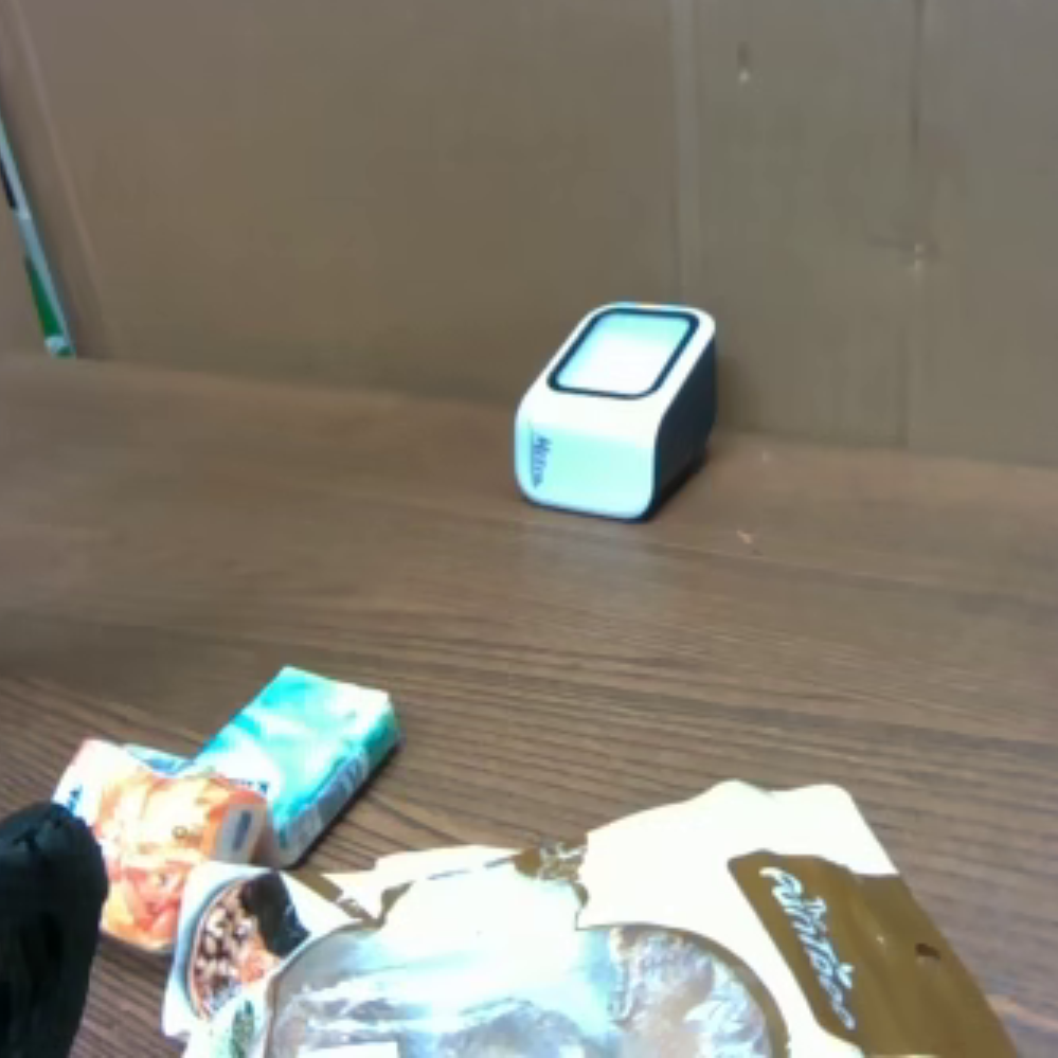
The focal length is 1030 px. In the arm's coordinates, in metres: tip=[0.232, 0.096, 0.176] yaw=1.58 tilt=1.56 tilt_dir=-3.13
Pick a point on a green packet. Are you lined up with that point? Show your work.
Green packet: at (309, 738)
Going straight down, the gripper lands: below the picture
Gap right in the picture ≈ -0.121 m
Gap up in the picture ≈ 0.229 m
Picture right, in the arm's axes = (cos(yaw), sin(yaw)) = (cos(1.58), sin(1.58)) = (-0.009, 1.000)
Picture up, in the arm's axes = (-sin(yaw), cos(yaw)) = (-1.000, -0.009)
Move = gap right · picture right + gap up · picture up = -0.121 · (-0.009, 1.000) + 0.229 · (-1.000, -0.009) = (-0.228, -0.123) m
Goal = tip + move = (0.232, 0.096) + (-0.228, -0.123) = (0.004, -0.027) m
Length of the move = √((-0.228)² + (-0.123)²) = 0.259 m
Lined up (within 0.02 m)? 0.259 ≥ 0.02, so no
